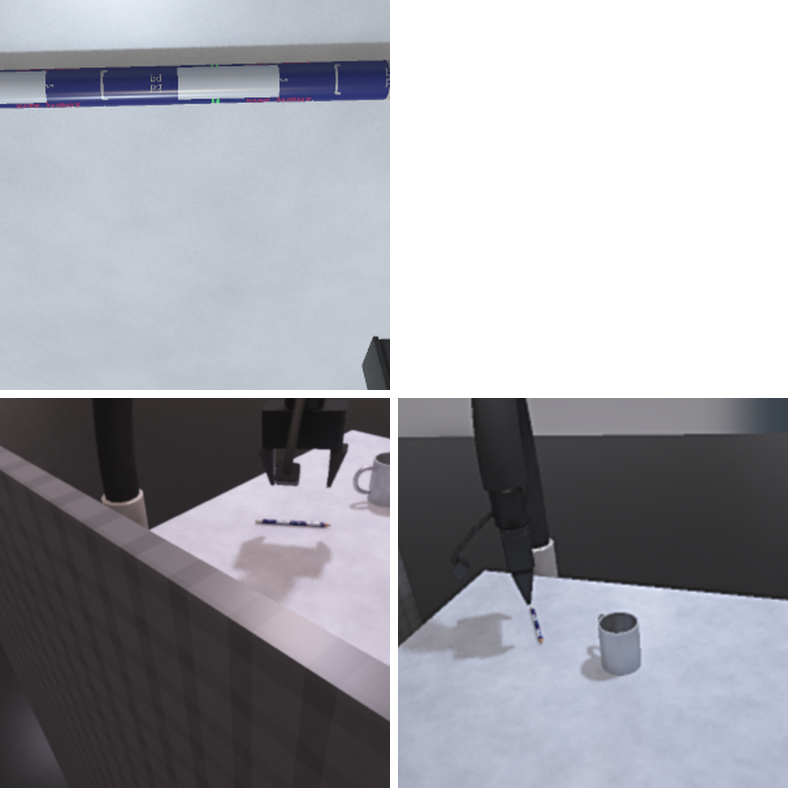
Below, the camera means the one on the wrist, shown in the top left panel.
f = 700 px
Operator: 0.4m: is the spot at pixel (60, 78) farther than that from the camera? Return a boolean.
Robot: False
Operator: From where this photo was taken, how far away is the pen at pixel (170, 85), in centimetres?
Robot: Roughly 17.1cm
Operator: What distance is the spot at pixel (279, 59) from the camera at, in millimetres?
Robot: Roughly 178mm
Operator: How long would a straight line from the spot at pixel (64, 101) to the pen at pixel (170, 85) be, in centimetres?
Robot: Roughly 2.7cm
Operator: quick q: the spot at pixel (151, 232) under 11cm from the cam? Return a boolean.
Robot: False
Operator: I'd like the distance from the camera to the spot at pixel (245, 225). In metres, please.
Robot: Roughly 0.223m
